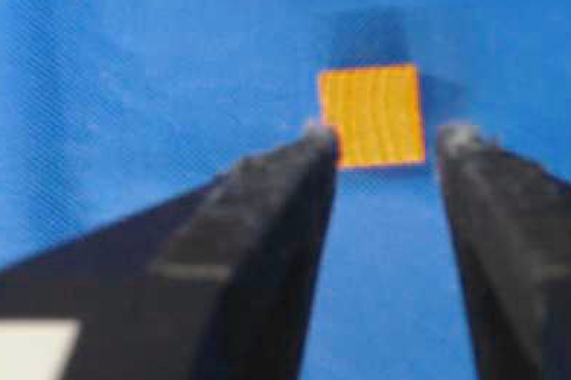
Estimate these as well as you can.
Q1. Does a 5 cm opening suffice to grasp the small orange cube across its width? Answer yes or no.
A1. yes

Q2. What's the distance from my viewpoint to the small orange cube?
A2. ~23.8 cm

